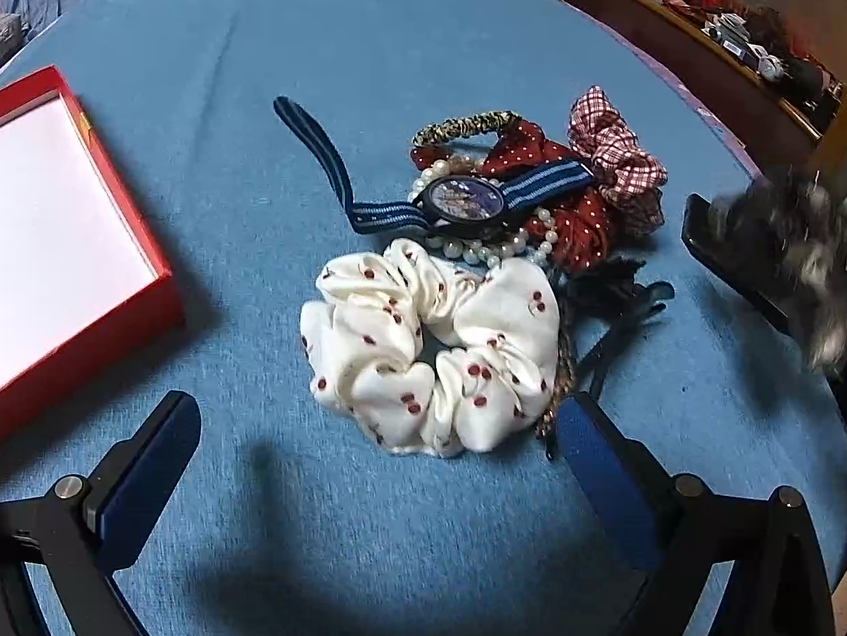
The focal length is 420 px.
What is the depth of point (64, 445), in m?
0.11
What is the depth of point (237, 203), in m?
0.20
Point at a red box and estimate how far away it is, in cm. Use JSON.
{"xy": [144, 301], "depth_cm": 13.2}
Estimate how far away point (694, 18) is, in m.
0.54
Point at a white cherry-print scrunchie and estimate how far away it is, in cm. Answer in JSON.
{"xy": [487, 388], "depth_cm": 11.1}
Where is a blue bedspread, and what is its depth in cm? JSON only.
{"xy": [308, 567], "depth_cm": 10.7}
